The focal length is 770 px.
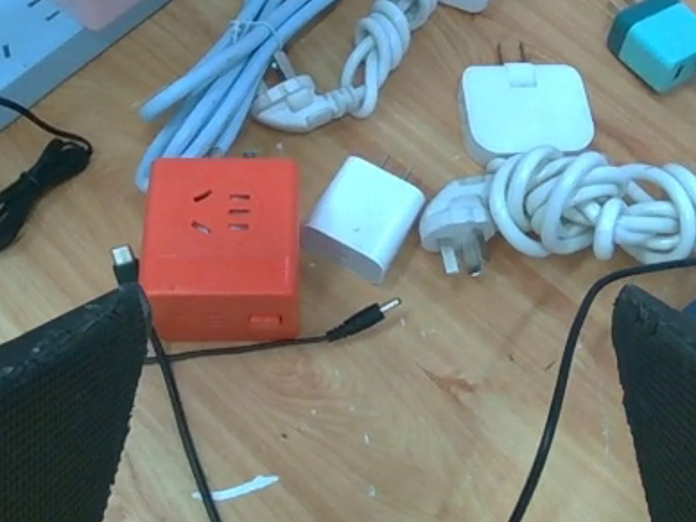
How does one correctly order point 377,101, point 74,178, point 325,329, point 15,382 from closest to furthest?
1. point 15,382
2. point 325,329
3. point 74,178
4. point 377,101

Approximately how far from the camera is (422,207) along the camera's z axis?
35.3cm

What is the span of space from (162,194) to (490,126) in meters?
0.165

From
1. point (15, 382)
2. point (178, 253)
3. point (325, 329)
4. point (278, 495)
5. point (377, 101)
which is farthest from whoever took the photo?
point (377, 101)

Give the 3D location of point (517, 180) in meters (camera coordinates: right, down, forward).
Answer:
(0.074, -0.035, 0.330)

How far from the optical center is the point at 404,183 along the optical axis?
35.1 centimetres

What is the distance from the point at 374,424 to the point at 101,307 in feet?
0.712

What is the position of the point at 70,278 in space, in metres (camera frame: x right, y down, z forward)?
(-0.122, 0.007, 0.354)

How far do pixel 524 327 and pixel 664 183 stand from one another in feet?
0.299

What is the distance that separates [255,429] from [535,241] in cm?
14.6

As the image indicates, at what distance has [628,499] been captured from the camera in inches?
12.92

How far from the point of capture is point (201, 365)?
0.342m

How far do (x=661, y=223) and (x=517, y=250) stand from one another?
0.065m

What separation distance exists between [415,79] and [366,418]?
0.589 ft

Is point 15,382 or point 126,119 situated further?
point 126,119

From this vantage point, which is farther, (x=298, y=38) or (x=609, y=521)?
(x=298, y=38)

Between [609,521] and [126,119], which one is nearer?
[609,521]

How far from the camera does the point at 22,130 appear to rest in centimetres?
38.1

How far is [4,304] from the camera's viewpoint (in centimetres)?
34.8

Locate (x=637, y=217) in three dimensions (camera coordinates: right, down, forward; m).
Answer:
(0.129, -0.019, 0.332)

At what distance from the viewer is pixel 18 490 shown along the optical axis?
0.107 metres

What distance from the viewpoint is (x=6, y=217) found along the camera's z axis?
35.1cm

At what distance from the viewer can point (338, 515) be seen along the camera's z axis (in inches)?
12.64
